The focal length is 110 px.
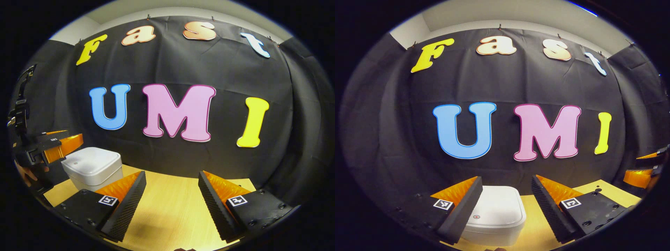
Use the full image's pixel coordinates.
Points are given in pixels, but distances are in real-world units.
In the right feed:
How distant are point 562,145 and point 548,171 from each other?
7.13 inches

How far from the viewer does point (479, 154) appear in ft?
1.740

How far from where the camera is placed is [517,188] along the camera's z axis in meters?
0.557

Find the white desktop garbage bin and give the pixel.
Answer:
(494,216)

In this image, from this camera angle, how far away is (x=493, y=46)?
50.5 centimetres

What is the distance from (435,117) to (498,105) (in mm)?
340

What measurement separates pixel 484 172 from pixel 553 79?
67.2 centimetres

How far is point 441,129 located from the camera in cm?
51.9

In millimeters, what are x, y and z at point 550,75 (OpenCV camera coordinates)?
(248, -306, 496)

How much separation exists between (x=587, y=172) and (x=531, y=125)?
540 millimetres

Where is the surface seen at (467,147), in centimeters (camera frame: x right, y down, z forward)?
(-17.1, 12.1, 52.4)

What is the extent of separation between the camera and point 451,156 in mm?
541

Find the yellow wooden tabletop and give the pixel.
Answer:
(605, 193)

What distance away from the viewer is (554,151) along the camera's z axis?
0.517 metres

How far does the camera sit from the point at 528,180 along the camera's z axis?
54.5 cm

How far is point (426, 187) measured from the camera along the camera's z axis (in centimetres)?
55.8

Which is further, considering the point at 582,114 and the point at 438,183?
the point at 438,183

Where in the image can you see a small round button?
(476, 217)

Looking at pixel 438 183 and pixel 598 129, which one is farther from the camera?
pixel 438 183
